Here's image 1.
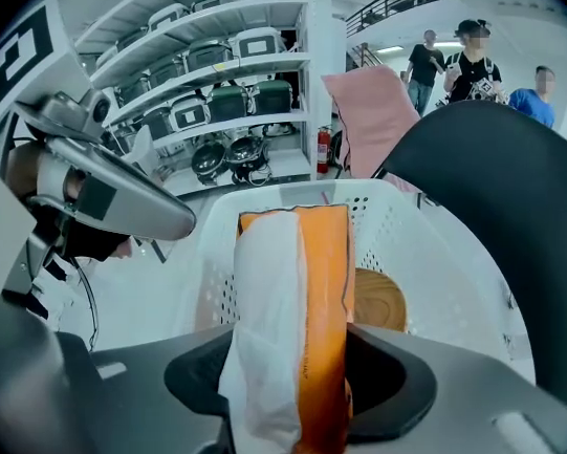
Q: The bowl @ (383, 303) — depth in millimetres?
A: 201 millimeters
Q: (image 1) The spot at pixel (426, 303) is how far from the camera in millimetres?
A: 133 millimeters
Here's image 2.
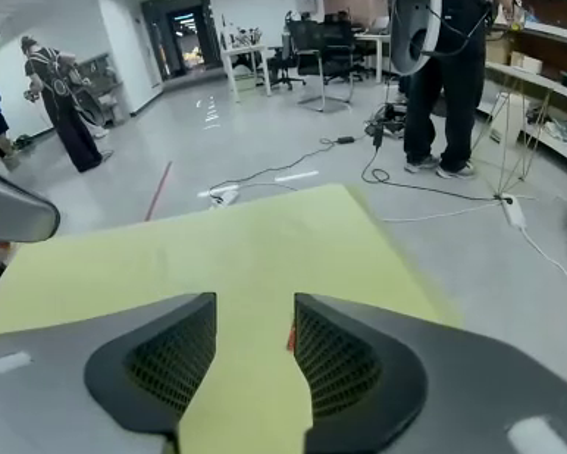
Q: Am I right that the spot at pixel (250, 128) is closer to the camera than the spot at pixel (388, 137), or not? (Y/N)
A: N
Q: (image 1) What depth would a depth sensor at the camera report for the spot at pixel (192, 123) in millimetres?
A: 1090 millimeters
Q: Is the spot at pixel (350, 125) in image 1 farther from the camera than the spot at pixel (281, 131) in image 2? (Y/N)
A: N
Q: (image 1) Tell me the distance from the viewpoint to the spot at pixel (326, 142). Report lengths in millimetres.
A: 1388 millimeters
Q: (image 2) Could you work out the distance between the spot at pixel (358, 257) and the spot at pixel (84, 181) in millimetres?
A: 2414 millimeters
